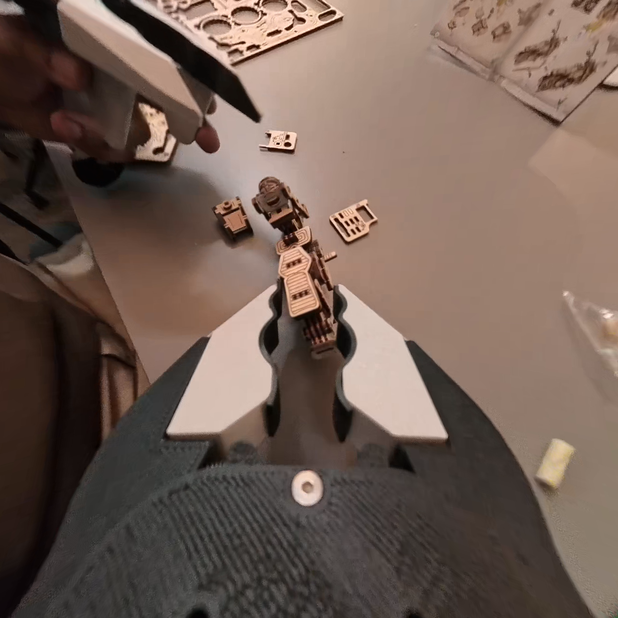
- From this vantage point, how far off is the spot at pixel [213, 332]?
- Its depth is about 0.096 metres.
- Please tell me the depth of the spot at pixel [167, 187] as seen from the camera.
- About 0.223 metres from the camera.
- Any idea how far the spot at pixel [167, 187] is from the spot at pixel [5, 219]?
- Best guess: 1.471 metres.
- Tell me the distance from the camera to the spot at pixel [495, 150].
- It's about 0.245 metres away.
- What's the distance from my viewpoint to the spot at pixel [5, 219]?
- 1.091 metres.
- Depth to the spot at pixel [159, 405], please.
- Roughly 0.069 metres from the viewpoint.
